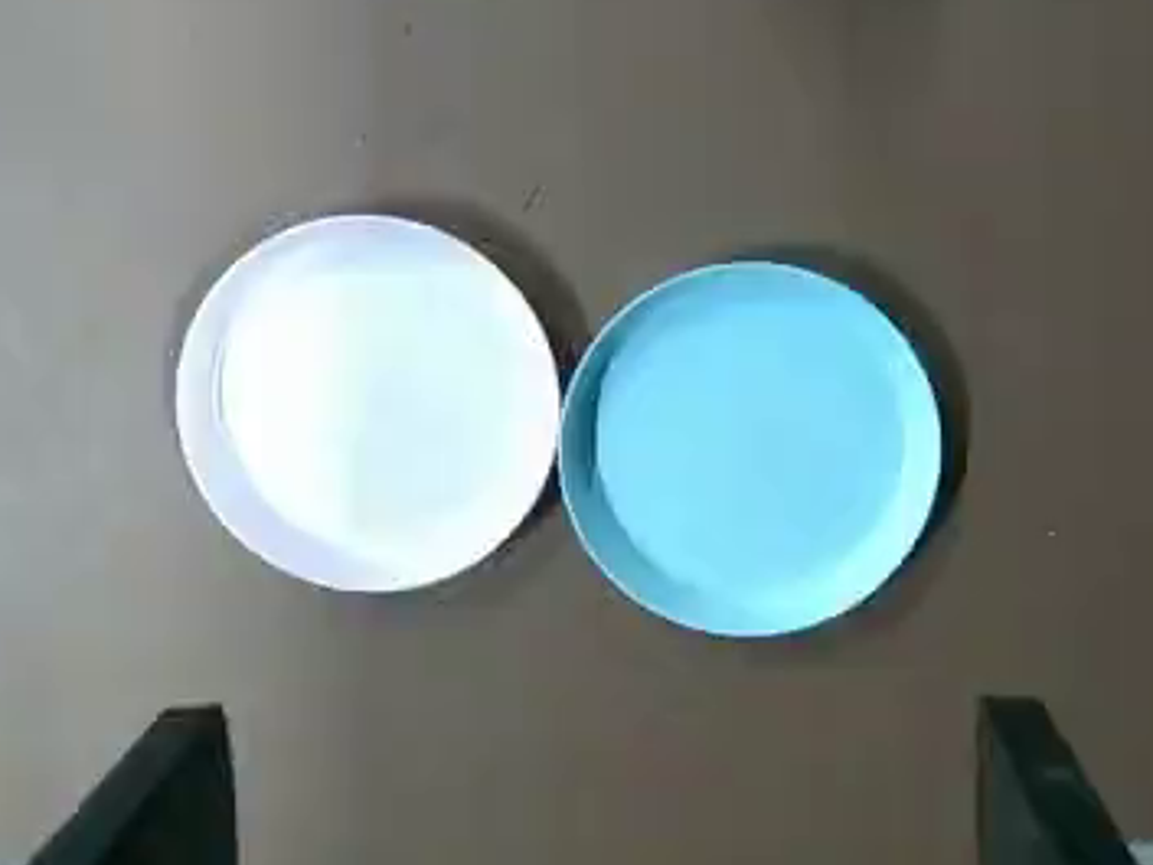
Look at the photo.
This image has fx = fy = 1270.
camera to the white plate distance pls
Around 61.7cm.
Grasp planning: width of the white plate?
Around 18.3cm.
